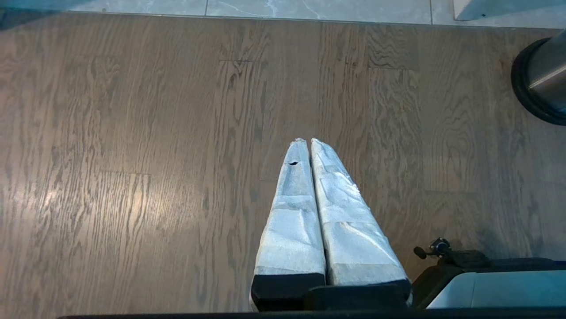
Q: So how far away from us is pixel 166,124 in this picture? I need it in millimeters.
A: 735 mm, roughly.
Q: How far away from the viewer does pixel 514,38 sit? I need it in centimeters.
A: Estimated at 75.8 cm.
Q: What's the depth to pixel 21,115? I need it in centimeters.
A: Depth: 74.9 cm.
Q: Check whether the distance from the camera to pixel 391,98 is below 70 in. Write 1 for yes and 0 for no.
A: 1
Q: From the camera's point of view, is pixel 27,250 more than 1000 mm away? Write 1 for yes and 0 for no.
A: 0
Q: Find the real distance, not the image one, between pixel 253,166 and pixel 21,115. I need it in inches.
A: Just about 24.7 in.
